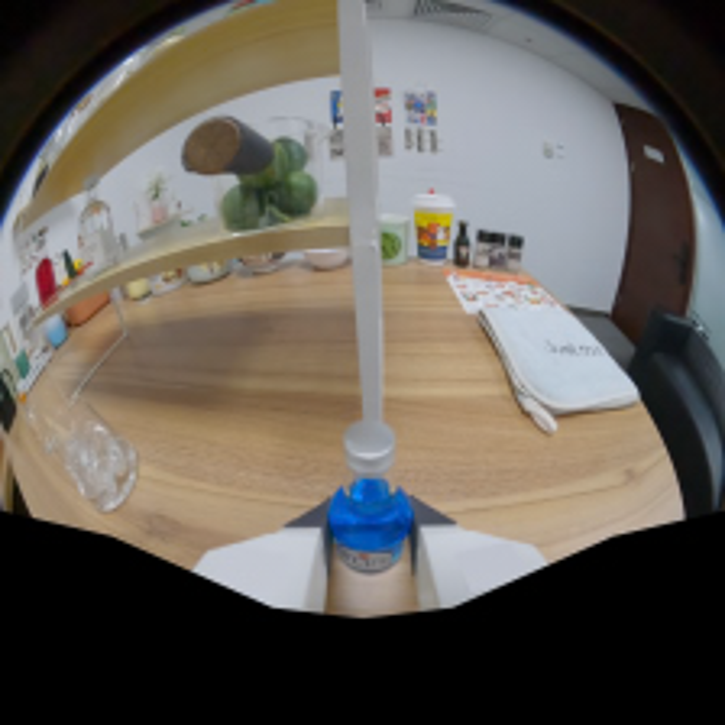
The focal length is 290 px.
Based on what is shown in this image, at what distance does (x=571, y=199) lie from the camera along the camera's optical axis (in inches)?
55.45

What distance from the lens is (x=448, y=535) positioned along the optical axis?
84mm

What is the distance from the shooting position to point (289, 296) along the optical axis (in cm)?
44.9

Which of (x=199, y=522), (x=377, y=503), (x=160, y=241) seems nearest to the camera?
(x=377, y=503)

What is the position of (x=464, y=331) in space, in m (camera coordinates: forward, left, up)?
(0.339, -0.128, 0.041)

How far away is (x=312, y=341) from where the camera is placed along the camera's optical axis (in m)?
0.334

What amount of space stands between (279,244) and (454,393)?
0.203 metres

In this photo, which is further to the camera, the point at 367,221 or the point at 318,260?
the point at 318,260

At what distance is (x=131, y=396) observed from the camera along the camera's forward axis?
0.262 m

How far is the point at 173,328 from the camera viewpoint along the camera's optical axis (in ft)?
1.281

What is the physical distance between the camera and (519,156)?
1307 mm

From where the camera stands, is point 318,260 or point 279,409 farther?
point 318,260

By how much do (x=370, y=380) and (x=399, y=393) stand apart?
0.347 ft

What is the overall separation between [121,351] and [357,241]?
1.573ft

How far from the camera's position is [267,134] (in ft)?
0.287

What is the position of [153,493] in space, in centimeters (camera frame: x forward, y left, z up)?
(16.7, 17.3, -10.7)

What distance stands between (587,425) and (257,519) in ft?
0.968

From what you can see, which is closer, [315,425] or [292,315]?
[315,425]

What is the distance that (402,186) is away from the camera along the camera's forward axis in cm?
158.2

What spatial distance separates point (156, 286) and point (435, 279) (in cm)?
63.0

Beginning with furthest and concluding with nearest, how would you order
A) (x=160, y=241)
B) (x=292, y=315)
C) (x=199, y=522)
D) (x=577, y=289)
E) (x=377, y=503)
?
(x=577, y=289), (x=292, y=315), (x=160, y=241), (x=199, y=522), (x=377, y=503)

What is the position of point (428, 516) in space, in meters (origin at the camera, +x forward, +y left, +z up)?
(0.102, -0.027, -0.063)

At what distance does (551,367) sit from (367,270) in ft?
0.774
